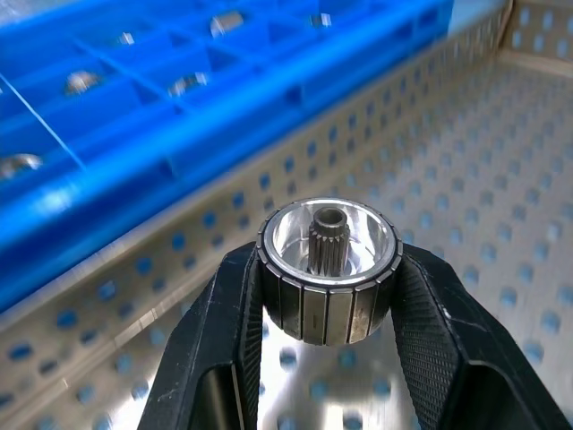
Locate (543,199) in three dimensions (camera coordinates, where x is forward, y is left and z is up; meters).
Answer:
(0.165, -0.124, 0.009)

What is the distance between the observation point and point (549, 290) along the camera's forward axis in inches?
5.29

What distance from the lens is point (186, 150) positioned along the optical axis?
132 millimetres

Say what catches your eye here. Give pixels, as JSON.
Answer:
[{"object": "metal rollers", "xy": [329, 270]}]

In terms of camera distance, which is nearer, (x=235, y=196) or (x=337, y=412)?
(x=337, y=412)

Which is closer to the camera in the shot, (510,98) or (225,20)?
(510,98)

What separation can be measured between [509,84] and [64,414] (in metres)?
0.296

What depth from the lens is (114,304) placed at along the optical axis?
0.434ft

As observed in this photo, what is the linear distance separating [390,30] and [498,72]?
10.7 cm

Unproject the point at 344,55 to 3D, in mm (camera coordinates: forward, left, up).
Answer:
(170, -31, 78)

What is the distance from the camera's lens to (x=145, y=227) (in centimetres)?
13.0

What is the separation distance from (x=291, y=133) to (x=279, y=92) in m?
0.020

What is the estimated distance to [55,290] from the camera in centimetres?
11.5

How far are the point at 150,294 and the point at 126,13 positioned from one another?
257 mm

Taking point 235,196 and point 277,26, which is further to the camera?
point 277,26

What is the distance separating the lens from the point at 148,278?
13.7 centimetres

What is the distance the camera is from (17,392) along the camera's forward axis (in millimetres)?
120

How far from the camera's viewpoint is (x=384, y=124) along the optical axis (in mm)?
206
